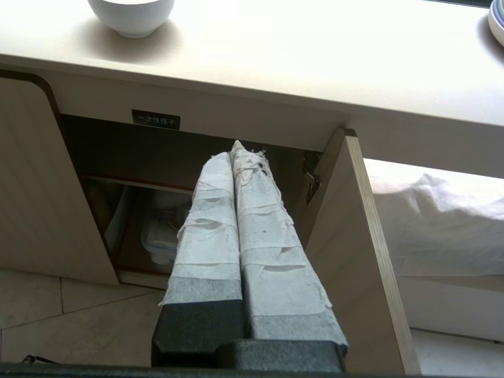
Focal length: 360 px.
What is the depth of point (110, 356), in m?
1.078
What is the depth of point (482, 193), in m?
0.746
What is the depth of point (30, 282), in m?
1.176
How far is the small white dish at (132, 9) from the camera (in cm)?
41.0
